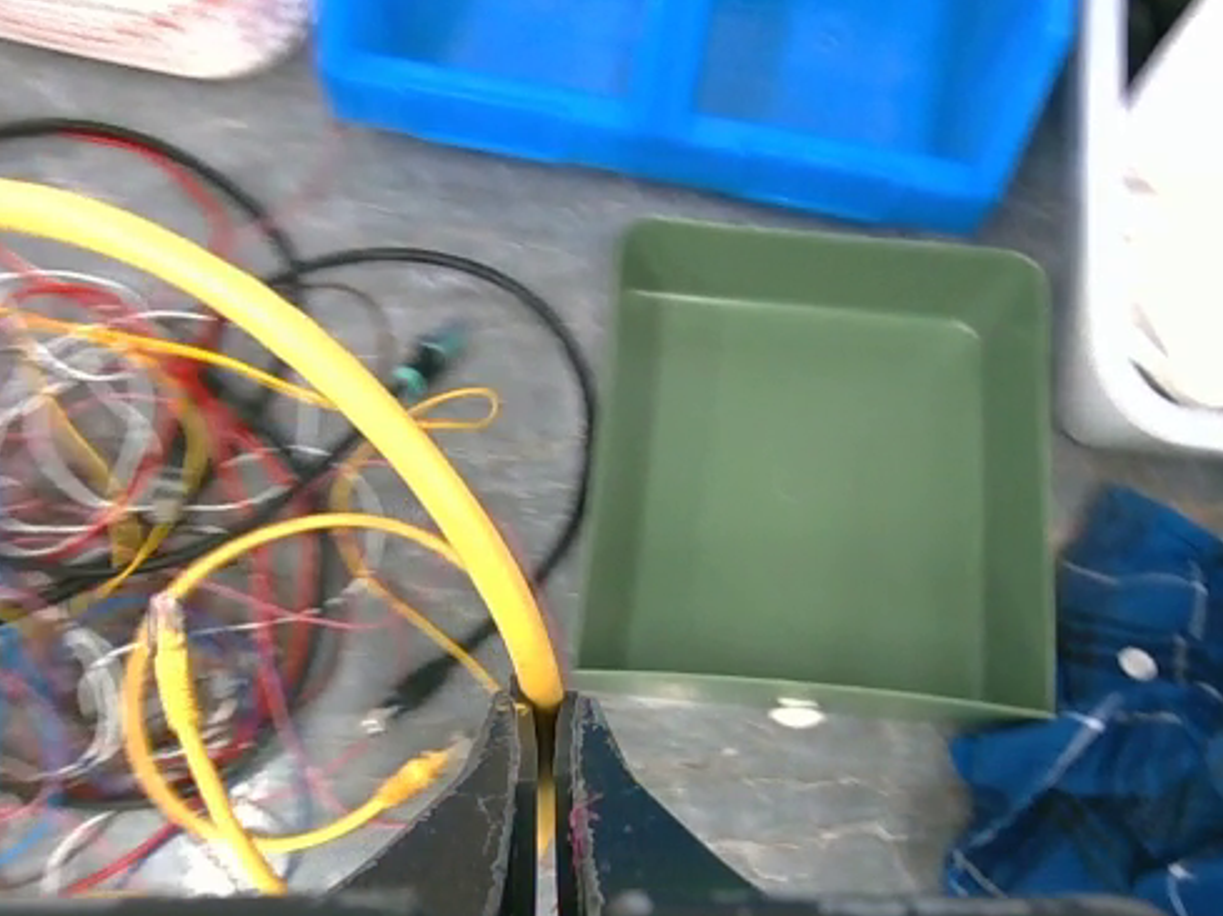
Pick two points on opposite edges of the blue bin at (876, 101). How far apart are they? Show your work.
Actual span: about 30.6 cm
Opposite edges: (336, 105), (1041, 105)
Span in the image = 1041 - 336 = 705 px
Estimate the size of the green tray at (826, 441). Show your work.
Actual span: about 18.9 cm
Opposite edges: (595, 452), (1047, 488)
Span in the image = sqrt((1047 - 595)^2 + (488 - 452)^2) = 453 px
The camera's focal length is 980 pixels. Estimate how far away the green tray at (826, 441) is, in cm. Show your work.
Distance = focal length * actual span / span in the image = 980 * 18.9 / 453 = 40.9 cm
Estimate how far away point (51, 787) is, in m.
0.41
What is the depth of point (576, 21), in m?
0.50
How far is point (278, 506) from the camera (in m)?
0.43
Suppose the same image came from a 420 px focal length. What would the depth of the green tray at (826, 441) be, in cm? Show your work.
Distance = focal length * actual span / span in the image = 420 * 18.9 / 453 = 17.5 cm
